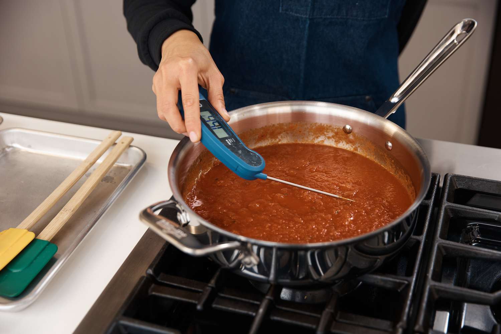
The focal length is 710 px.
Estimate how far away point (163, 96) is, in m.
0.90
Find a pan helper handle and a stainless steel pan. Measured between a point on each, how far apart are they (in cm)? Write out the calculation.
Pan helper handle: at (190, 239), depth ≈ 74.4 cm
Stainless steel pan: at (310, 254), depth ≈ 73.9 cm
Gap in the image plane ≈ 12.6 cm
Depth gap = 74.4 - 73.9 = 0.5 cm
Total distance = √(gap in the image plane² + depth gap²) = √(12.6² + 0.5²) = 12.6 cm
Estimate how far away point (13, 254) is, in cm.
83.6
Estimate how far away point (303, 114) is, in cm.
98.8
